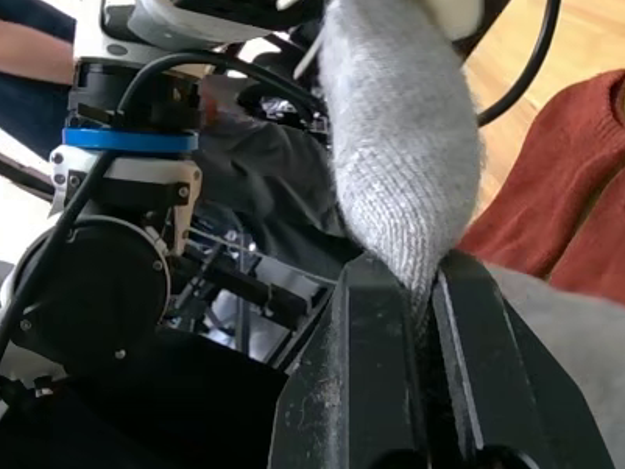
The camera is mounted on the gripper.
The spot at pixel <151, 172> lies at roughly 27.3 centimeters from the camera.
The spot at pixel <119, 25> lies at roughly 24.4 centimeters from the camera.
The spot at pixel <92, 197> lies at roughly 26.7 centimeters from the camera.
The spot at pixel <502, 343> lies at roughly 6.8 centimeters from the camera.
